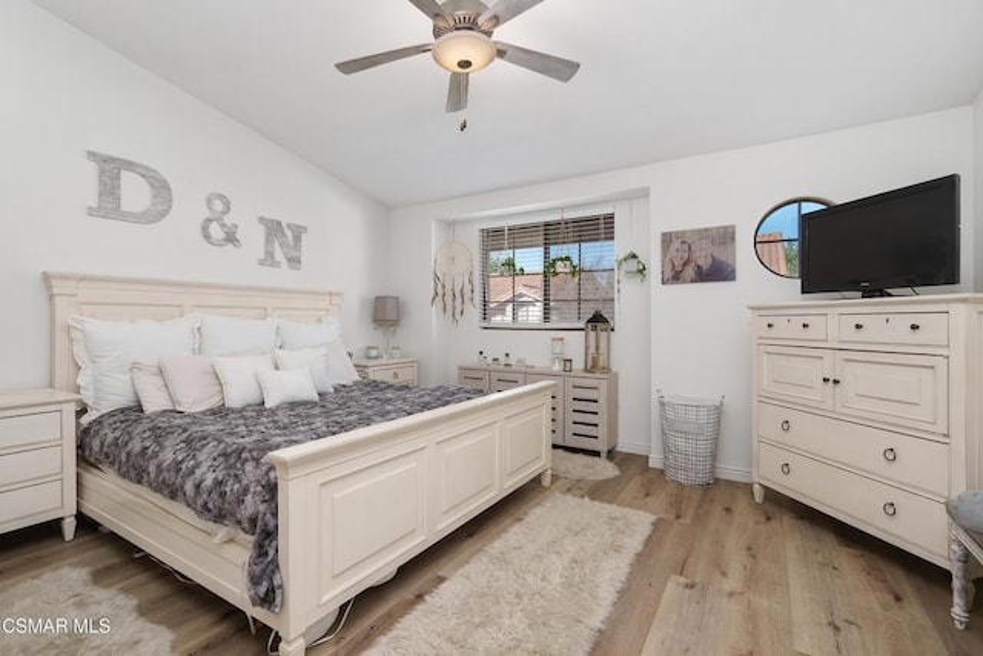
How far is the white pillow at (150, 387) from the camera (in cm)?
251.2
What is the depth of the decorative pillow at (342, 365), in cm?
347.5
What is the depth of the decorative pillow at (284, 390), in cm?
269.3
